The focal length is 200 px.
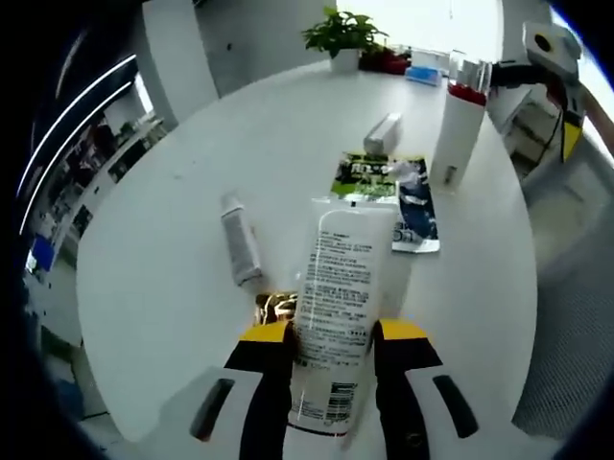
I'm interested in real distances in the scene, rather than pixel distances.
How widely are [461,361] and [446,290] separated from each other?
0.065 meters

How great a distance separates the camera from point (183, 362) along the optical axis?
5.15 inches

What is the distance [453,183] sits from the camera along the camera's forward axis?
19.2 cm

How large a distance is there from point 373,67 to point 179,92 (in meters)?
2.186

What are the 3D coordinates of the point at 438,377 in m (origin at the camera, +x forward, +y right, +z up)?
(0.052, 0.041, -0.051)

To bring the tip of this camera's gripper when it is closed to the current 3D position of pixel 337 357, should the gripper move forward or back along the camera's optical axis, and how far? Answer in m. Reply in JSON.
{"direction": "back", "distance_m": 0.029}

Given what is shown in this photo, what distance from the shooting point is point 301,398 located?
90 millimetres

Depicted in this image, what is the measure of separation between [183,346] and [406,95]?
0.700 meters

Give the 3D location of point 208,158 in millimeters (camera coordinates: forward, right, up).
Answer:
(339, -237, 157)

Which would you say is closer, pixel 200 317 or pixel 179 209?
pixel 200 317

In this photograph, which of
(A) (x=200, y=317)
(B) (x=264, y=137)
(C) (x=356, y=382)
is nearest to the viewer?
(C) (x=356, y=382)

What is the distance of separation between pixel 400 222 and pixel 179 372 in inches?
10.51

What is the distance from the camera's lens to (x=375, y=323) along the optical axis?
0.102m

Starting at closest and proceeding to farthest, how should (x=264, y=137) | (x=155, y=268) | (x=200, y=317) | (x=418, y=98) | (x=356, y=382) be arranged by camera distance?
(x=356, y=382) → (x=200, y=317) → (x=155, y=268) → (x=264, y=137) → (x=418, y=98)

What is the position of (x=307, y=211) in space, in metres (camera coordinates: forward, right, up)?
(0.217, -0.020, 0.027)

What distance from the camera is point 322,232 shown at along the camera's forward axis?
124mm

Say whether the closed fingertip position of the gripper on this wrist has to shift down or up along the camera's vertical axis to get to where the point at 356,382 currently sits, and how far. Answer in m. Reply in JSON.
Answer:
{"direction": "down", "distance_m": 0.032}

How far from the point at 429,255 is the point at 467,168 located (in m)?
0.180

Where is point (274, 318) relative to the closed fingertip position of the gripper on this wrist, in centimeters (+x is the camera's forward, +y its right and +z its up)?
(2.7, -3.9, -1.6)

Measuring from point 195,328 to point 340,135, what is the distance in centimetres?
33.6

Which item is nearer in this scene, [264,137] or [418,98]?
[264,137]

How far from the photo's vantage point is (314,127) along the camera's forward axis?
33.9 centimetres

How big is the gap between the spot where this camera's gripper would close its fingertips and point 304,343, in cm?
2.7

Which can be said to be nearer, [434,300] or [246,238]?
[434,300]

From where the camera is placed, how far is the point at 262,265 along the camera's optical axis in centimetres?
18.5

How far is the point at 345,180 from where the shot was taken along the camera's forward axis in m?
0.235

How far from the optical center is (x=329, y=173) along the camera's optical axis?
251mm
